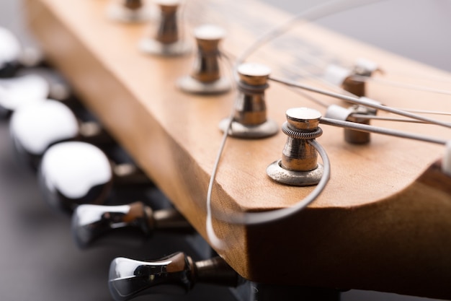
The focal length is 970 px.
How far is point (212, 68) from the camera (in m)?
0.224
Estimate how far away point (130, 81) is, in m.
0.230
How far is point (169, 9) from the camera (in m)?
0.247
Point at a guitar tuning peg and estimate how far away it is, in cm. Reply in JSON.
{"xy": [122, 222], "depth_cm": 19.8}
